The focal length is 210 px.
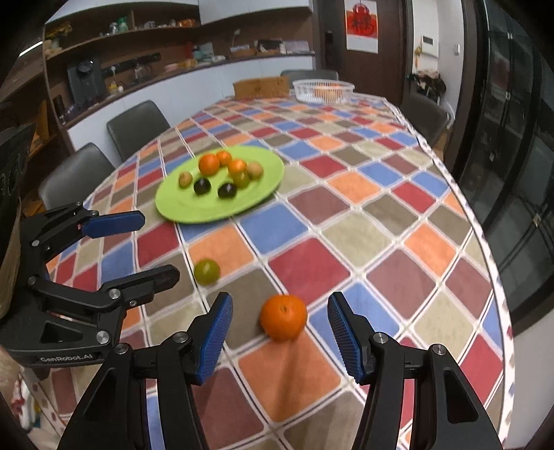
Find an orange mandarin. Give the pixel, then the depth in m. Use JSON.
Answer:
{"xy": [283, 317], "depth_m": 0.160}

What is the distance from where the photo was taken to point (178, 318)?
193 mm

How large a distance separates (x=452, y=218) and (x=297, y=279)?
0.269 metres

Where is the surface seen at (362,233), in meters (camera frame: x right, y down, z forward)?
(0.102, -0.007, 0.253)

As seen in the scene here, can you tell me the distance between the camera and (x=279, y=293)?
8.18 inches

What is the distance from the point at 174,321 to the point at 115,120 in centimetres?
117.9

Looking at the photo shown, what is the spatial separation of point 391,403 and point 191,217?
0.919 feet

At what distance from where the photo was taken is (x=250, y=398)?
140 mm

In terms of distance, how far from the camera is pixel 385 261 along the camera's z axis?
0.728ft

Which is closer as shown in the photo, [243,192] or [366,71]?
[243,192]

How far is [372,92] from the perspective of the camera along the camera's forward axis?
1.779 m

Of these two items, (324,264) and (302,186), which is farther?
(302,186)

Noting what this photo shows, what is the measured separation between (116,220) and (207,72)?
1986 millimetres

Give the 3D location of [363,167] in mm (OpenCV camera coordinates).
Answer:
(152, -132, 357)

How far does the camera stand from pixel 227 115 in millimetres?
675

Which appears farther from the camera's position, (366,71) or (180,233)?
(366,71)

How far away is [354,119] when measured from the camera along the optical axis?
0.560 m

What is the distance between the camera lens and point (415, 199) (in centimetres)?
29.0
